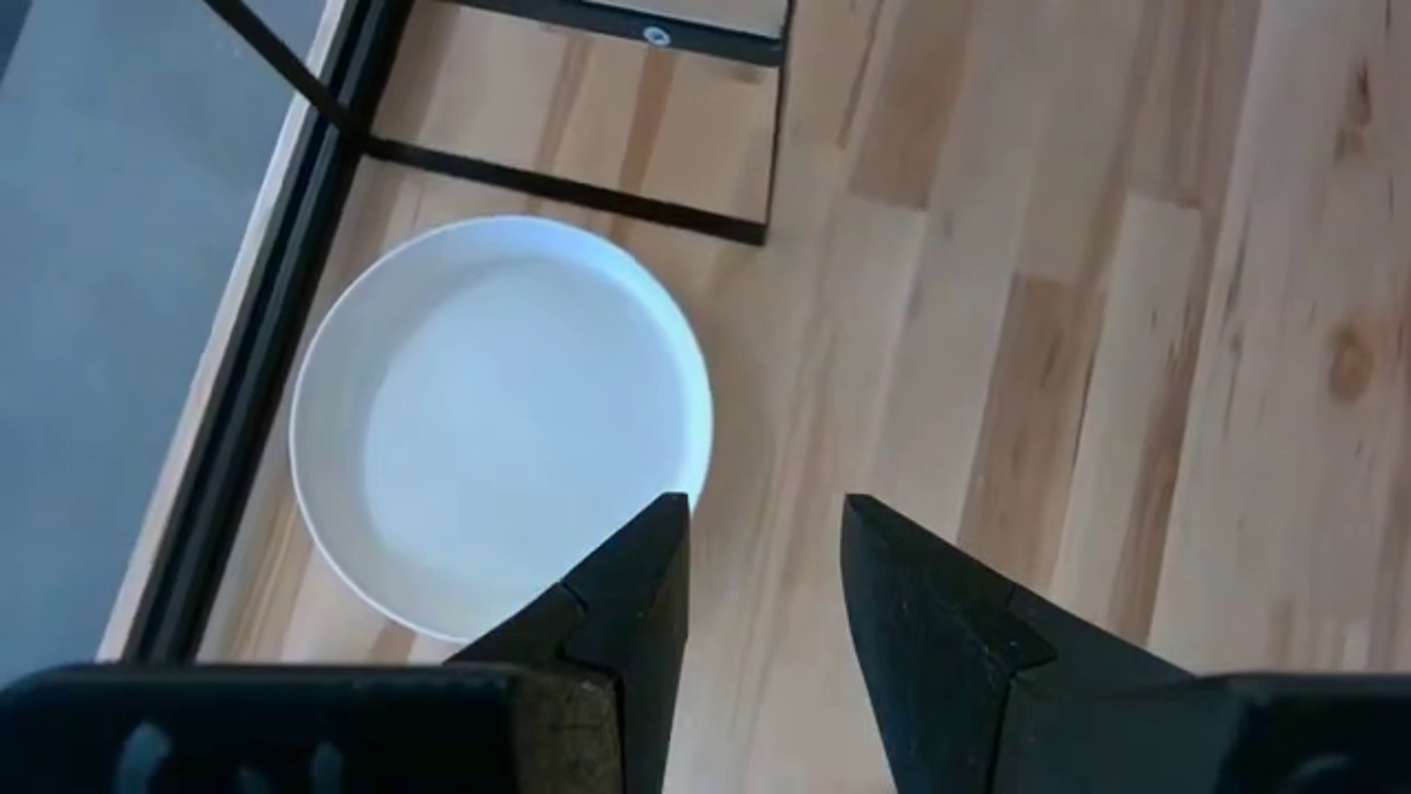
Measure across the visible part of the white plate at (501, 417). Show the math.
Actual size ≈ 18.8 cm
Edge pixels: (308, 521), (668, 299)
Size in the image = √((668 − 308)² + (521 − 299)²) = 423 px
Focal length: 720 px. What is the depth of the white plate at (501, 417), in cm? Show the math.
Depth = focal length × actual size ÷ size in the image = 720 × 18.8 ÷ 423 = 32.0 cm
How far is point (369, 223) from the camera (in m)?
0.348
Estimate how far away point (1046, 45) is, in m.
0.346
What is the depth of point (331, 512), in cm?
32.2
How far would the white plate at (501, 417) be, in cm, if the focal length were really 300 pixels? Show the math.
Depth = focal length × actual size ÷ size in the image = 300 × 18.8 ÷ 423 = 13.3 cm
